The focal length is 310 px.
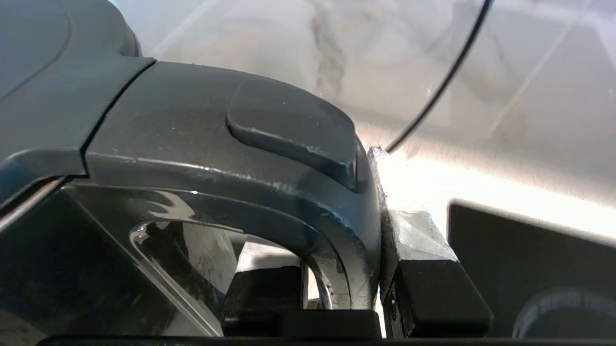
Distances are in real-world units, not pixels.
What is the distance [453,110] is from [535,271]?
214mm

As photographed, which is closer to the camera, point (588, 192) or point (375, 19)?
point (375, 19)

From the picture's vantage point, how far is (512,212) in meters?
0.410

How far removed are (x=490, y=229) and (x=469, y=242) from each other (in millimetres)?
38

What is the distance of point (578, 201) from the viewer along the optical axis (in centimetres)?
42.5

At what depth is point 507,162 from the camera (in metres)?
0.432

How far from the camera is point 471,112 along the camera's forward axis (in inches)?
15.41

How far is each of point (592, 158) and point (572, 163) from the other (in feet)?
0.065

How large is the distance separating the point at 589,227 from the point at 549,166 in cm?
9.0

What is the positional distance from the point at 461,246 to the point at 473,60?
215mm

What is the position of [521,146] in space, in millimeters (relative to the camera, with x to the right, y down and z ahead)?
(282, -42, 413)

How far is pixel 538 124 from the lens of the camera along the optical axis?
0.382 meters

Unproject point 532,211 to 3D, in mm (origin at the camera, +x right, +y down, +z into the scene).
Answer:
(296, 44, 413)

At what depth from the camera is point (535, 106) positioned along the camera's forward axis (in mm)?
364

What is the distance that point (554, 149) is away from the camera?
403 millimetres

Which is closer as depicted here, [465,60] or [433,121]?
[465,60]

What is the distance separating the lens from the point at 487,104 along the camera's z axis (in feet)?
1.238

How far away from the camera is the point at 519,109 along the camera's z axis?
373mm

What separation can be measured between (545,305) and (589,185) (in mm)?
196

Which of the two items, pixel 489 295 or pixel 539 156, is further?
pixel 539 156

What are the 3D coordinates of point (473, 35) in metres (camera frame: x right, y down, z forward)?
(0.169, -0.148, 0.320)
